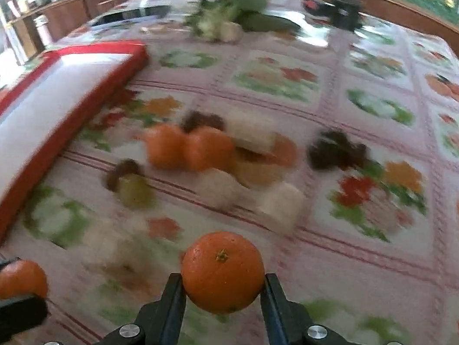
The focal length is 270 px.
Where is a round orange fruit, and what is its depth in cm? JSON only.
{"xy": [165, 140], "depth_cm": 18.7}
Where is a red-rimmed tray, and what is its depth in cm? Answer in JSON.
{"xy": [16, 144], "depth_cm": 24.9}
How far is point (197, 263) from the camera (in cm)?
10.6
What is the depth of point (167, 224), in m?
0.186
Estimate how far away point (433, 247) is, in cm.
15.5
